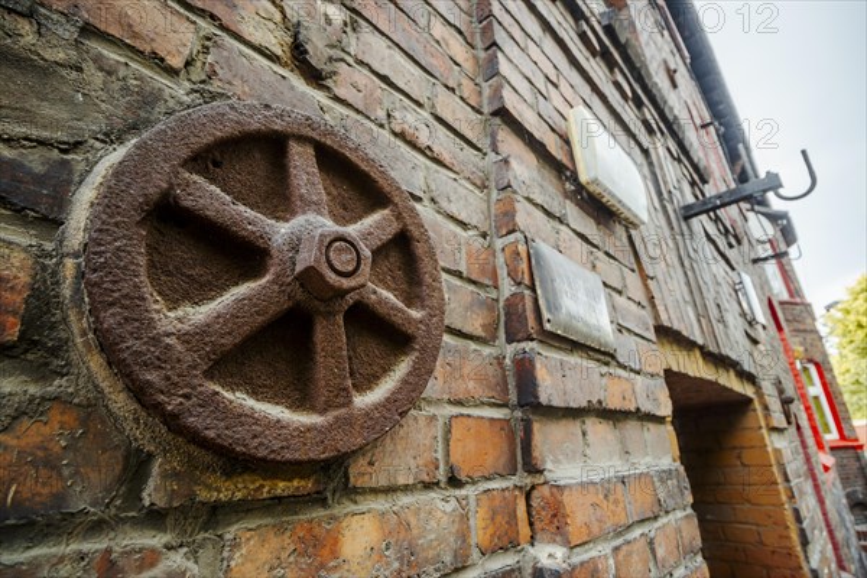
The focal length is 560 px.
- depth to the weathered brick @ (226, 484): 45.8 cm
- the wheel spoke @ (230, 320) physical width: 3.9 cm
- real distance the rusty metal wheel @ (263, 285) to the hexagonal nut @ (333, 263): 6.1 cm
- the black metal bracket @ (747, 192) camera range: 203.8 cm
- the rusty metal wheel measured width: 33.4 cm
